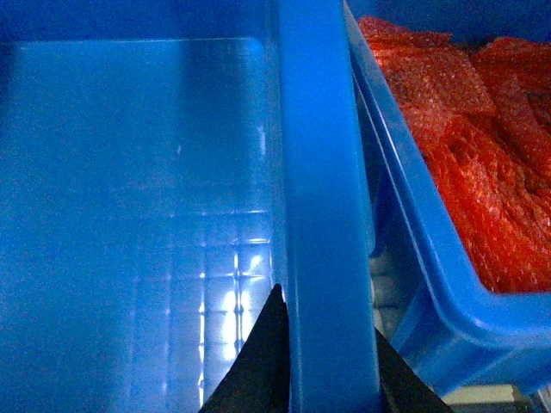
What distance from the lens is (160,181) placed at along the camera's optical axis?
245mm

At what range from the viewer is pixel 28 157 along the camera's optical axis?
0.844 ft

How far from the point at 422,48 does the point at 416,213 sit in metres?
0.384

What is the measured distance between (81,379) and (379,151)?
0.731 ft

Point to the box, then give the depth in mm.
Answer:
(139, 198), 240 mm

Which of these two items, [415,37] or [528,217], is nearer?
[528,217]

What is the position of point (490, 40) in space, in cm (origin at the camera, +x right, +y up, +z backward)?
(29.1, 24.3, -47.9)

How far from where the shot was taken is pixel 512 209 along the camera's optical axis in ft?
0.935

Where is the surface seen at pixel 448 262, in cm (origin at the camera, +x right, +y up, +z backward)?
(7.3, -2.2, -15.1)

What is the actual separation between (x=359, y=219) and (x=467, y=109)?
37.6 cm

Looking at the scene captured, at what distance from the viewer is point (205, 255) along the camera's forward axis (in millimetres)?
231

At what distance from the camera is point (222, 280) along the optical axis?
0.743 feet

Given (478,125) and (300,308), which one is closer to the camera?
(300,308)

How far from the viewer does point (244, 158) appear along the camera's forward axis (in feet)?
0.853

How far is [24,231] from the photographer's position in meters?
0.240

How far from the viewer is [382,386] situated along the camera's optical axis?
6.5 cm

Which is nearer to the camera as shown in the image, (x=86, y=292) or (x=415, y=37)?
(x=86, y=292)

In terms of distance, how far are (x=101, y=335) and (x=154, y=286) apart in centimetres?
4.1
